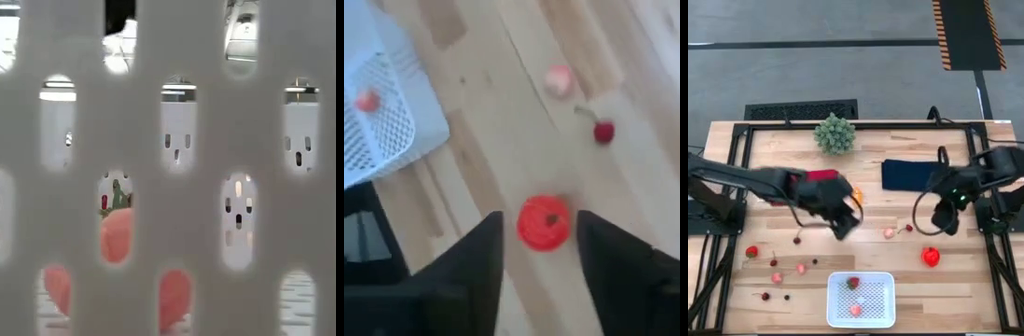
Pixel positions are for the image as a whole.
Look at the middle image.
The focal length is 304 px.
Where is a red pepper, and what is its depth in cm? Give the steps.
Position in the image: (541, 224)
Edge pixels: (544, 195), (544, 251)
Size in pixels = 251 - 195 = 56 px
Real size ≈ 5.9 cm
Depth = focal length · real size / size in pixels = 304 · 5.9 / 56 = 32.0 cm
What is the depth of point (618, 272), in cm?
7.4
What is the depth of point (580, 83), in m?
0.329
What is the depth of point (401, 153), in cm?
31.0
